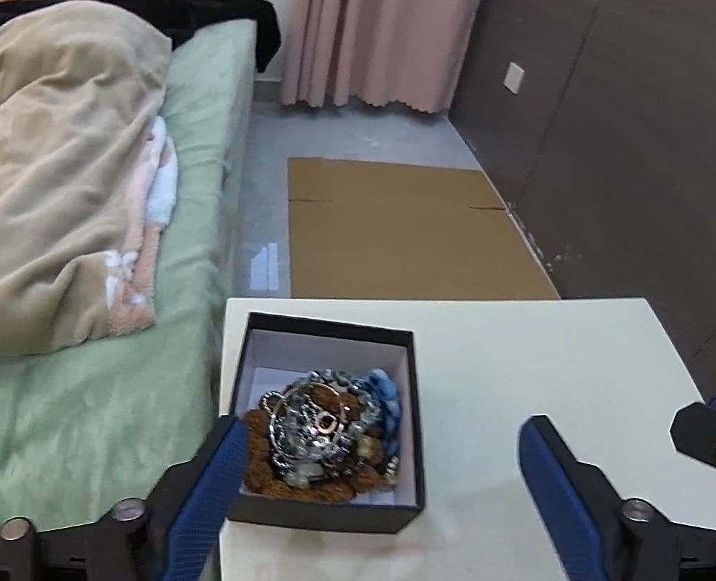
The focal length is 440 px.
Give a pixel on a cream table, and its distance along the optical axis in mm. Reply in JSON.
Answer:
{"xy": [556, 365], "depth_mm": 340}

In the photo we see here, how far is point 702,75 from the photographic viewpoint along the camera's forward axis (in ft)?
1.838

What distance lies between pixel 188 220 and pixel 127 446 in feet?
0.797

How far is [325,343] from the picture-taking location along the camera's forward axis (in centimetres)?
27.6

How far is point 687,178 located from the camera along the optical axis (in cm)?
64.2

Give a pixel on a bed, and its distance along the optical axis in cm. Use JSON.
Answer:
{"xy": [24, 415], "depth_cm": 23.7}

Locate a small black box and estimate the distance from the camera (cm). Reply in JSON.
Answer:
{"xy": [406, 384], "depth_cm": 25.9}

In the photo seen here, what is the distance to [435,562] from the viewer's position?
22.1 cm

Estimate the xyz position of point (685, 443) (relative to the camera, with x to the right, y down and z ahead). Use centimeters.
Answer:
(10.7, 5.0, 10.8)

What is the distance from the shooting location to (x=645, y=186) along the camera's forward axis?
755 millimetres

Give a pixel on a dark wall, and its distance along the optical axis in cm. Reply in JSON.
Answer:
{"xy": [697, 96], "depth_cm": 58.2}

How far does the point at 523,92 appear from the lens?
1.185 metres

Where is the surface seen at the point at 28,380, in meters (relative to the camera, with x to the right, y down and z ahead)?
(-0.248, 0.064, 0.254)

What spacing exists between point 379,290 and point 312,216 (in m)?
0.301

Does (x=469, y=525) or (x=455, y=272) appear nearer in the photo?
(x=469, y=525)

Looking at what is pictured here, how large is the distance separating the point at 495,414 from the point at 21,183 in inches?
17.64

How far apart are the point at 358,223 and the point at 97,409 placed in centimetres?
94.4

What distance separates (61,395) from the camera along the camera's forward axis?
0.835ft

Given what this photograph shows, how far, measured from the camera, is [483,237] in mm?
1185

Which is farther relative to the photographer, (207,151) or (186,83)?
(186,83)

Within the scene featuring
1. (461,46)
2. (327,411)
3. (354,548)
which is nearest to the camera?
(354,548)
